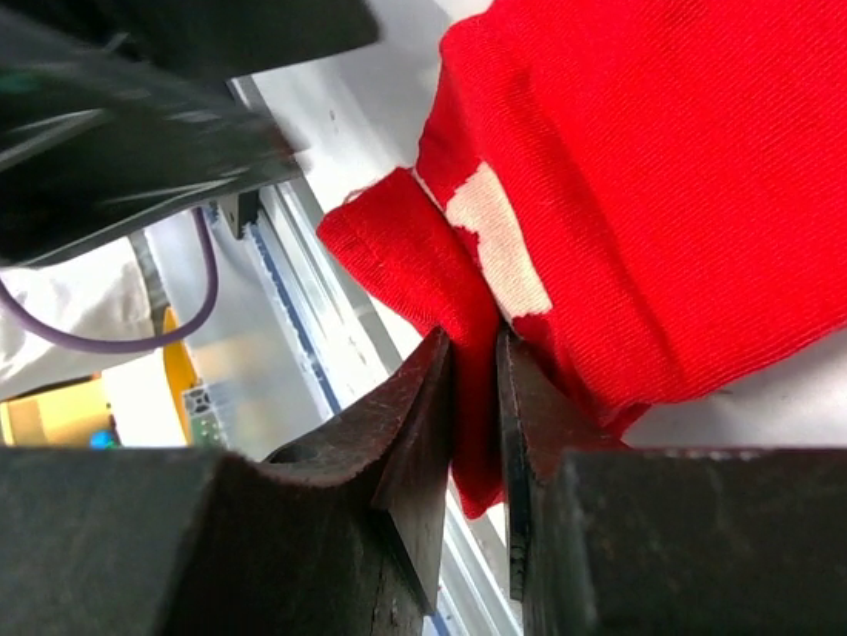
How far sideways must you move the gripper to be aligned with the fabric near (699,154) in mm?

33mm right.

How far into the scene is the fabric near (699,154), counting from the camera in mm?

83mm.

